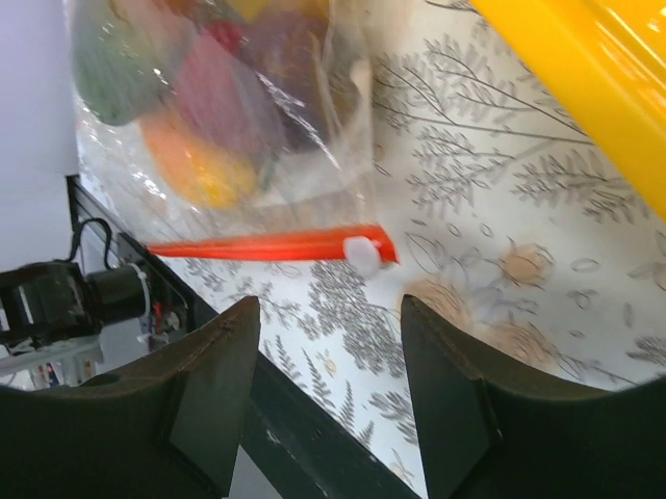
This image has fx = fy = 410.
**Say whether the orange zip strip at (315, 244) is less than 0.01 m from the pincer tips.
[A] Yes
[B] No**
[B] No

